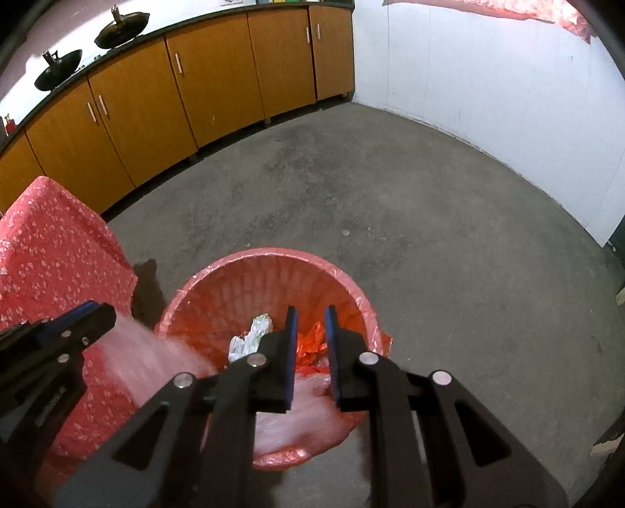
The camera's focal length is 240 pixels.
> What's the camera depth reading for the surface at column 194, row 173, in centimetres? A rough figure will do. Spell it out.
One hundred two centimetres.
> Does the surface at column 183, row 105 appear closer to the camera than the surface at column 466, row 321 in this picture?
No.
> What distance is there between the surface at column 120, row 282 and the surface at column 466, row 321, in centimetres? A rough figure will do. Spell it out.
Eighty-four centimetres.
> Less than 50 centimetres from the camera: is that where the surface at column 266, row 107 is?
No.
